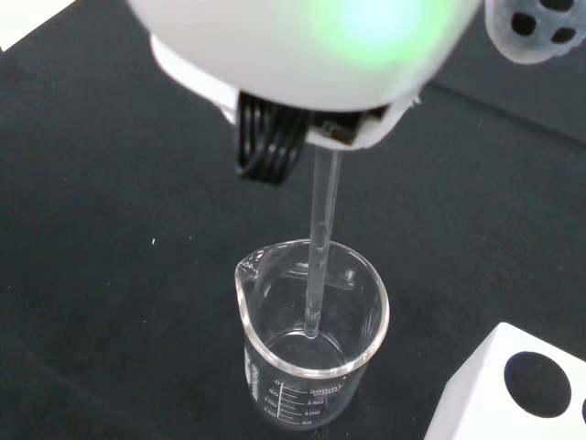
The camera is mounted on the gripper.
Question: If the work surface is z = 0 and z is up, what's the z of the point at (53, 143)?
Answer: 0.0 centimeters

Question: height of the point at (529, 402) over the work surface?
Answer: 7.1 centimeters

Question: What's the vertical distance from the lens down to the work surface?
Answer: 32.5 centimeters

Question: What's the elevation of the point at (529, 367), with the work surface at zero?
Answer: 8.0 centimeters

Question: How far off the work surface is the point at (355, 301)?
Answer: 7.3 centimeters

